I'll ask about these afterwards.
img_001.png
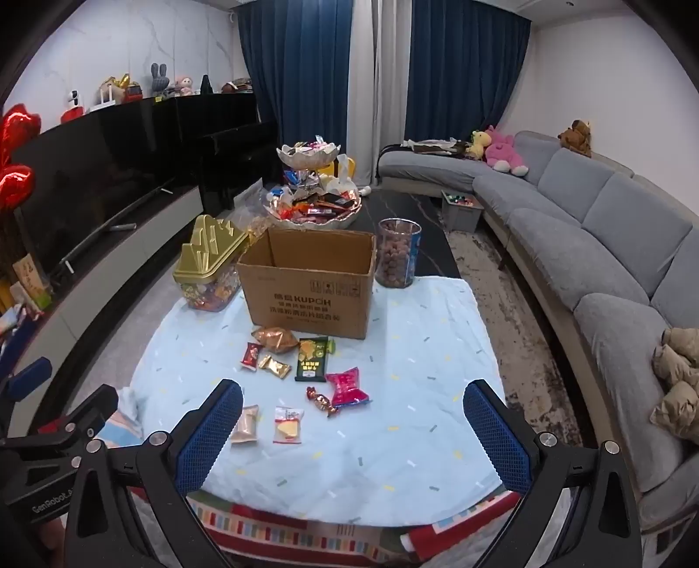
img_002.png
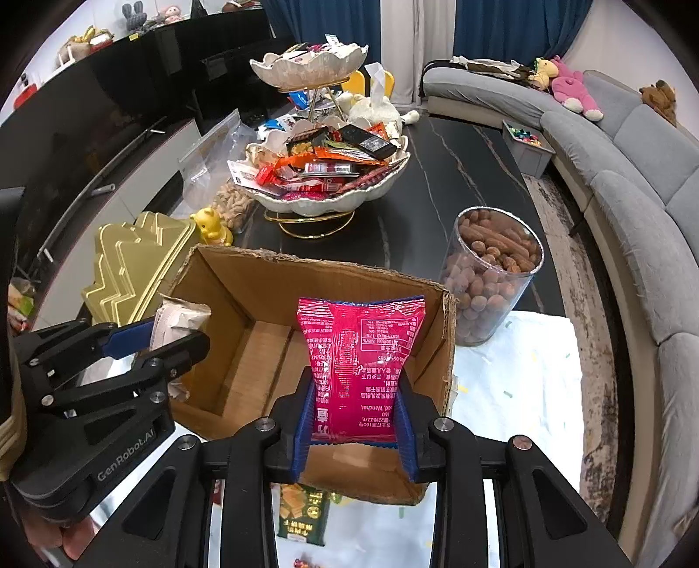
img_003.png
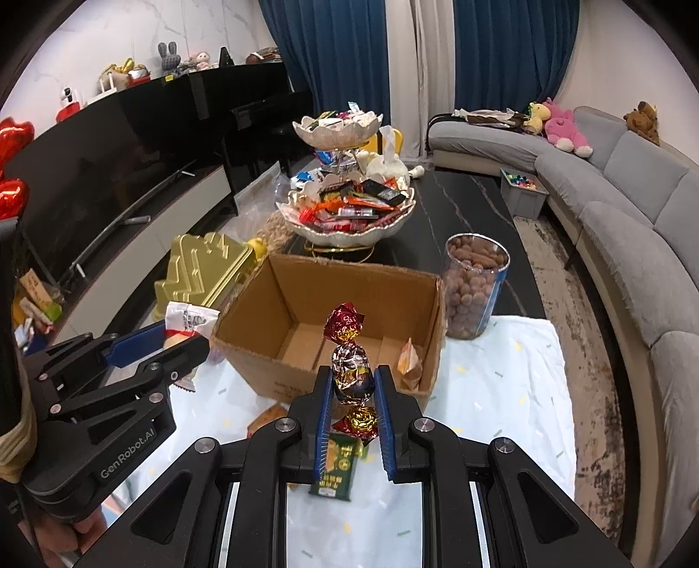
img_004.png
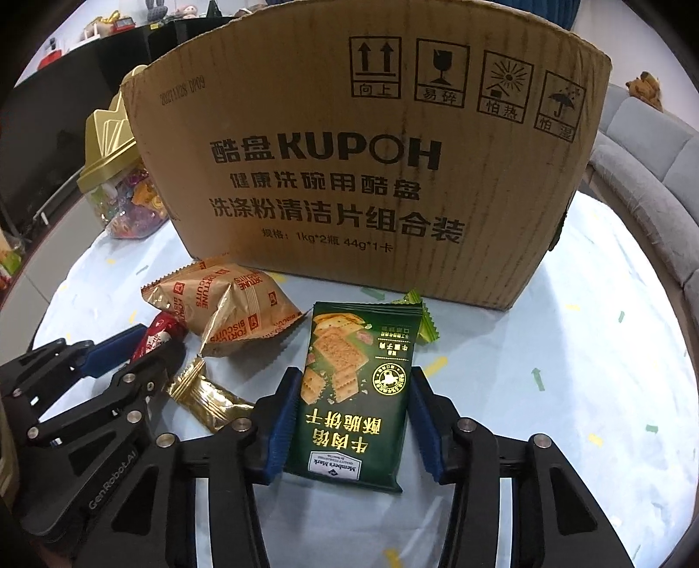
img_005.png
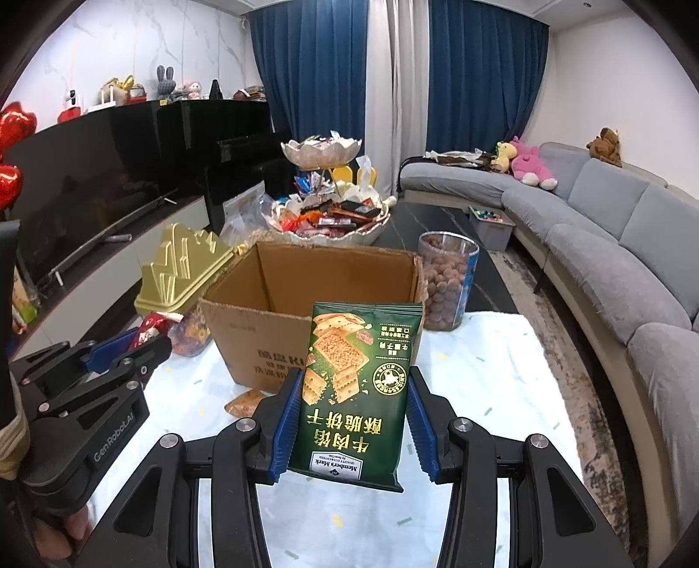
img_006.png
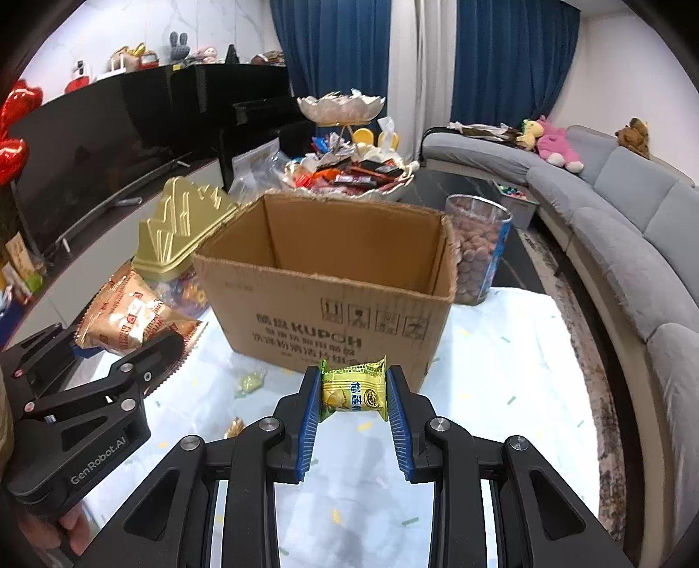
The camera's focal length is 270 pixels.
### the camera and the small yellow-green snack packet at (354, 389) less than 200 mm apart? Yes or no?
yes

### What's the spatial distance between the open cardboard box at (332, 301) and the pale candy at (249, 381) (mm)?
171

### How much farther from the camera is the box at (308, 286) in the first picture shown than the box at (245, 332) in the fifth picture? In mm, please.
175

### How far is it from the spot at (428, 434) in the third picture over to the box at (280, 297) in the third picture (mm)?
362

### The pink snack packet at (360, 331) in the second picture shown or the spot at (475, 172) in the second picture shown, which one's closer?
pink snack packet at (360, 331) in the second picture shown

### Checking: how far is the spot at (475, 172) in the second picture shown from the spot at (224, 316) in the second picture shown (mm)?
582

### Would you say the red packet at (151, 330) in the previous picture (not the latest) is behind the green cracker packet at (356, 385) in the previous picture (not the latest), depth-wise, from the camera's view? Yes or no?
yes

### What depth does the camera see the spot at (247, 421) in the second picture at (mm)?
273

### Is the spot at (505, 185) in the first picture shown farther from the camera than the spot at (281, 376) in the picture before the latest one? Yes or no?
yes

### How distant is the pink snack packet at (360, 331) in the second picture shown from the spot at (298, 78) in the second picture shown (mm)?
402

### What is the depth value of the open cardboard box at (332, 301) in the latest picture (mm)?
201

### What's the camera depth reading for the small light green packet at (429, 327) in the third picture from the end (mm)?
134

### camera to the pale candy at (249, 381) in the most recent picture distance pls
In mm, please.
293

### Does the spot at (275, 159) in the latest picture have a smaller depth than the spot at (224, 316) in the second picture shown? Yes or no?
no

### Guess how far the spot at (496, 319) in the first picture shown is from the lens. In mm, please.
1134

